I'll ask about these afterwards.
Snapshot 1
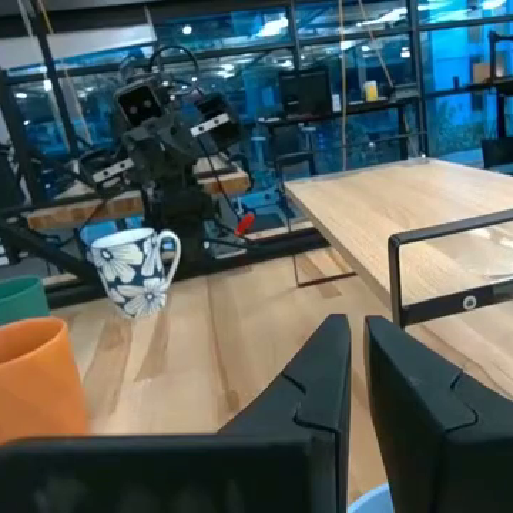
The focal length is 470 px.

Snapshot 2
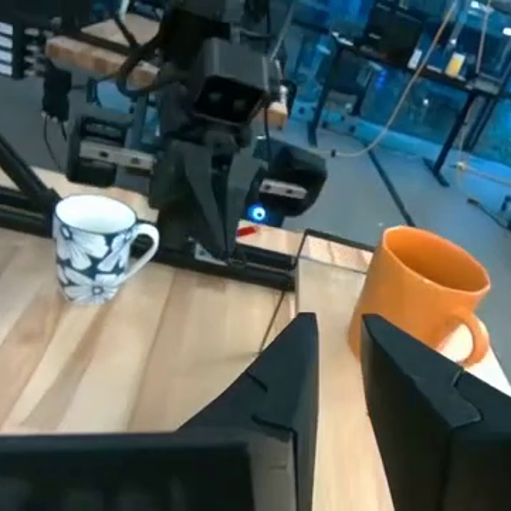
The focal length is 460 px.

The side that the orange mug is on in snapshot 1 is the left.
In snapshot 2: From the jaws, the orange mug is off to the right as seen in the photo.
